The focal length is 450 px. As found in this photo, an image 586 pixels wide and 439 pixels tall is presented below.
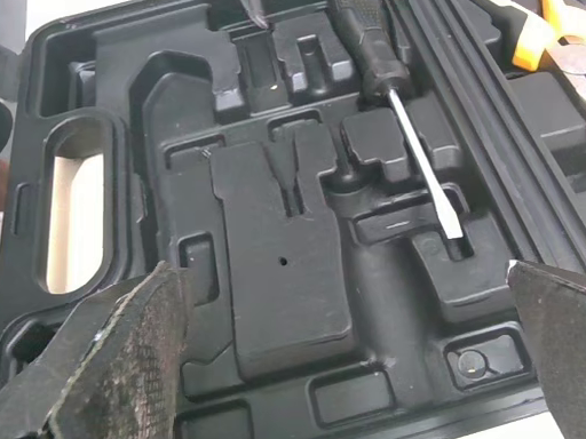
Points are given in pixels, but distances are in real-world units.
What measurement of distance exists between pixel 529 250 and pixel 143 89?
18.6 cm

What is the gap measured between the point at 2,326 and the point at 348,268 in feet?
0.392

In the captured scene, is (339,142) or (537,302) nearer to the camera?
(537,302)

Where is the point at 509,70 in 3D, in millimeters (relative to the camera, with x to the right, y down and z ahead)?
(95, -65, 192)

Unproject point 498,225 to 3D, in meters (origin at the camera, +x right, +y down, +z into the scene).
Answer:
(0.071, 0.002, 0.152)

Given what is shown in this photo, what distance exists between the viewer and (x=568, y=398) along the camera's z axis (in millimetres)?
74

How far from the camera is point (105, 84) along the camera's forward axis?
22.3 centimetres

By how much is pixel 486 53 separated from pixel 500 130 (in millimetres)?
37

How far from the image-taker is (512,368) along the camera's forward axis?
0.465 feet

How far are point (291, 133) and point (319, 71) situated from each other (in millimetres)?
33

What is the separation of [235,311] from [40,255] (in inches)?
3.07

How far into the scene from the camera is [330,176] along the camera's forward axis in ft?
0.577

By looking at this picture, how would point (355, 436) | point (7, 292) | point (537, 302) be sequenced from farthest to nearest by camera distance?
point (7, 292), point (355, 436), point (537, 302)

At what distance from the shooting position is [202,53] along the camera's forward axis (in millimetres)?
223

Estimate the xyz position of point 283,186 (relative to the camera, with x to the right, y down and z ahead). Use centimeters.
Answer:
(-0.4, -1.3, 17.9)

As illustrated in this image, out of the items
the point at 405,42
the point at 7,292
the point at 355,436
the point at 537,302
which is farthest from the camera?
the point at 405,42

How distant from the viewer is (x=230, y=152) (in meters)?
0.189

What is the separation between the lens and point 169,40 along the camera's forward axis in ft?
0.757

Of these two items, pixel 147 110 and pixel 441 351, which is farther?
pixel 147 110

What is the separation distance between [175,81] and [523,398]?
0.204 meters

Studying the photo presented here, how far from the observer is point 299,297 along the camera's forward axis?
0.153 metres

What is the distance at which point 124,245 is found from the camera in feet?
0.561

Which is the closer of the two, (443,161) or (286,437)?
(286,437)
